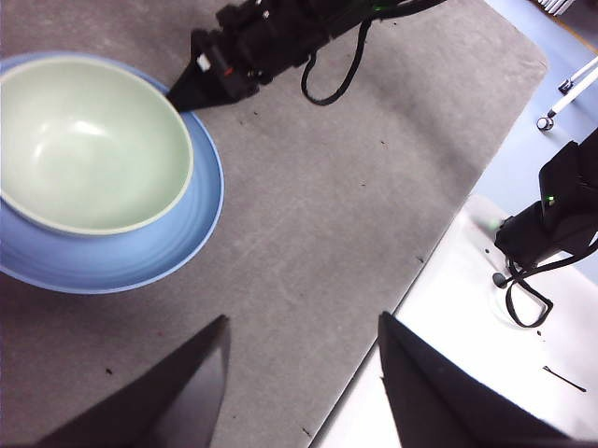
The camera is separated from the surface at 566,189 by 41.7 cm.
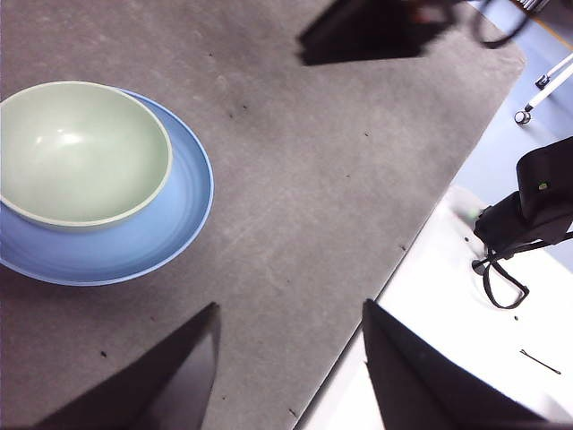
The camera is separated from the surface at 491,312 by 47.1 cm.
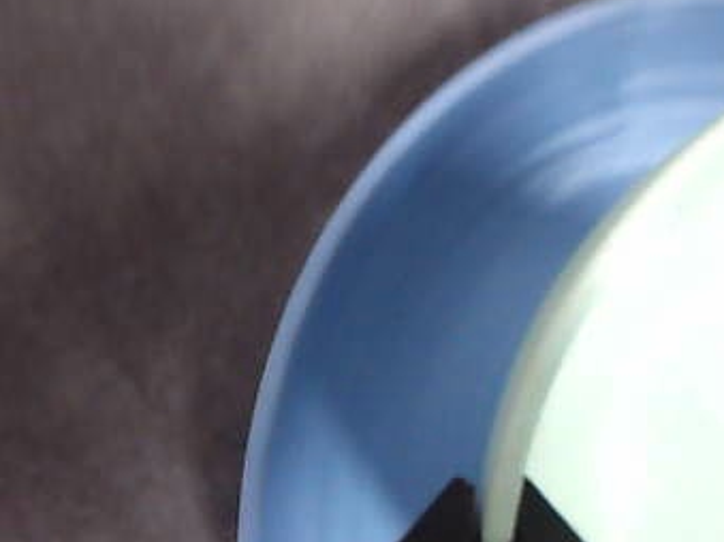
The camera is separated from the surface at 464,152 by 17.0 cm.
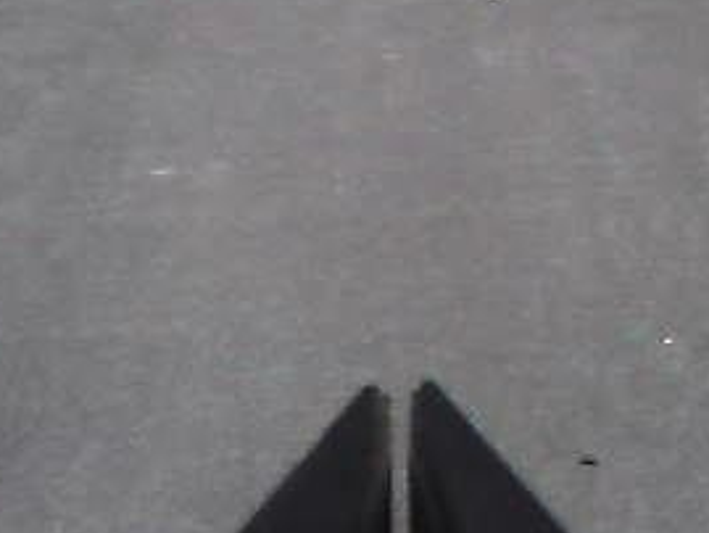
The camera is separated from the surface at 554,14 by 44.4 cm.
